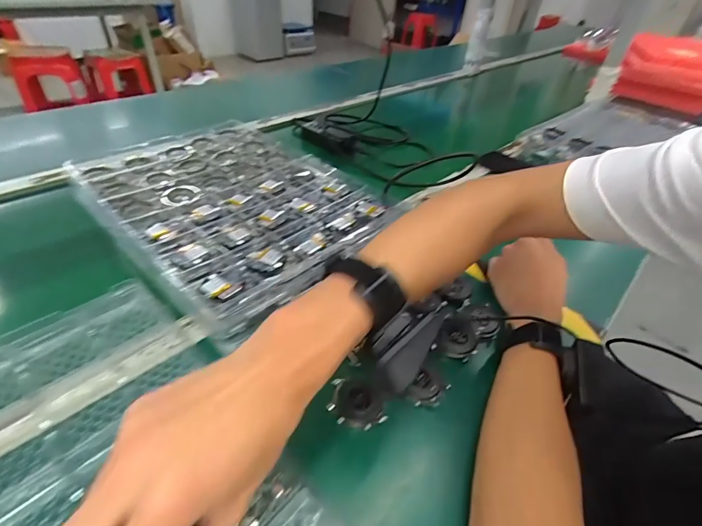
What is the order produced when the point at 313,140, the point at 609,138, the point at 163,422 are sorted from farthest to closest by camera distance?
the point at 609,138
the point at 313,140
the point at 163,422

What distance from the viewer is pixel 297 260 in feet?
1.37

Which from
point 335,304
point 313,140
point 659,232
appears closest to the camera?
point 335,304

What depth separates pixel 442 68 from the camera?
183.2 cm

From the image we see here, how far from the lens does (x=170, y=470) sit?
0.519 ft

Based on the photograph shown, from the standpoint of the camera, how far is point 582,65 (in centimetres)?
182.1

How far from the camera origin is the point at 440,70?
1804mm

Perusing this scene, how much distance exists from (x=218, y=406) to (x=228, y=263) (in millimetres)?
251

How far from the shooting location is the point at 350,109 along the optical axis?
985mm

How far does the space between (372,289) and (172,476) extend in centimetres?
14.7

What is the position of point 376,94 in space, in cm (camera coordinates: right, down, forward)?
(7.3, -48.9, 106.1)

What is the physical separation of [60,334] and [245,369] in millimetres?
275

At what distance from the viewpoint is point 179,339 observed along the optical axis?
14.76 inches

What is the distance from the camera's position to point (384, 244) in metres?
0.28

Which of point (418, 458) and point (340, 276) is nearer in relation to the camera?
point (340, 276)

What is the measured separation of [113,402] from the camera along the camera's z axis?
1.063 feet

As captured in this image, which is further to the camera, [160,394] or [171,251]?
[171,251]

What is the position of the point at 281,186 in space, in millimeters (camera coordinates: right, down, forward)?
(-105, -116, 553)

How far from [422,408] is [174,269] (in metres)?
0.30

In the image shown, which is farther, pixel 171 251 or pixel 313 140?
pixel 313 140

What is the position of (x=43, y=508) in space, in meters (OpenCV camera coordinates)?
(-0.223, 0.178, 0.265)

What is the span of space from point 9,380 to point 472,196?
1.442 feet

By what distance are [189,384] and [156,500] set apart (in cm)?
5.6
